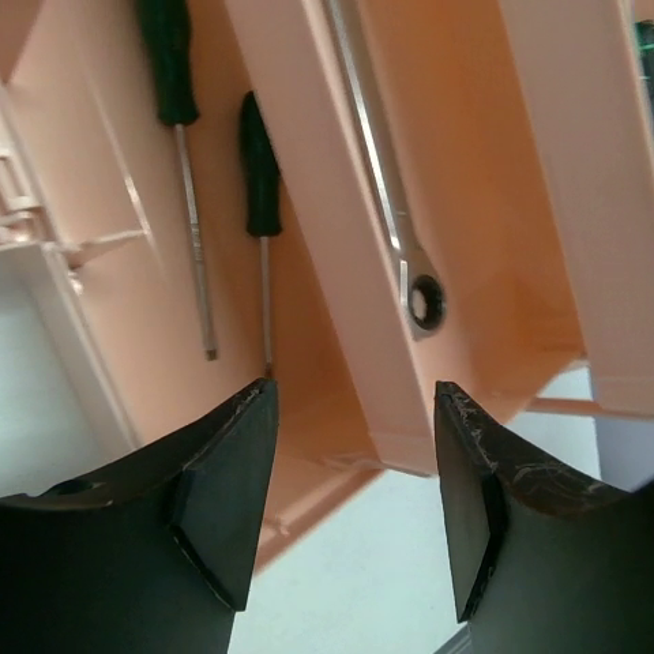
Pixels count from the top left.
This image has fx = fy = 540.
1. Working right-to-left across the frame, which of the screwdriver at column 180, row 105 and the silver wrench at column 421, row 293 gets handled last, the screwdriver at column 180, row 105 or the silver wrench at column 421, row 293?
A. the silver wrench
B. the screwdriver
B. the screwdriver
2. Viewed from the camera, which direction does the screwdriver at column 180, row 105 move if it trades places with the silver wrench at column 421, row 293: left or right?
A. right
B. left
A. right
3. Turn the image upside down: which of the screwdriver at column 180, row 105 or the silver wrench at column 421, row 293 would now appear lower?
A. the screwdriver
B. the silver wrench
A. the screwdriver
